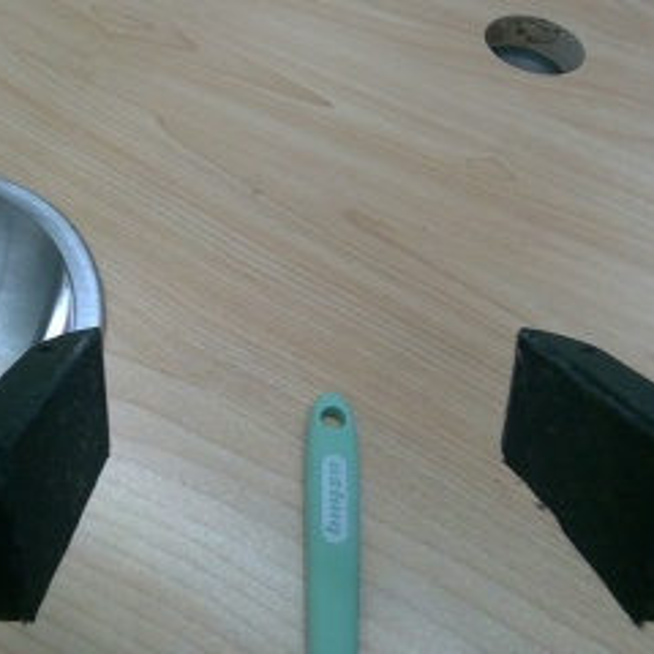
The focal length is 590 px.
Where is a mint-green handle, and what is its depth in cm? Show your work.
Position in the image: (333, 442)
Endpoints: (306, 523), (358, 523)
Size in the image = 358 − 306 = 52 px
Physical size ≈ 1.4 cm
Distance = focal length × physical size / size in the image = 590 × 1.4 / 52 = 15.9 cm
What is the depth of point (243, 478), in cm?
17.2
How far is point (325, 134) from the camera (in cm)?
25.2
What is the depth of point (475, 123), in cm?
26.1
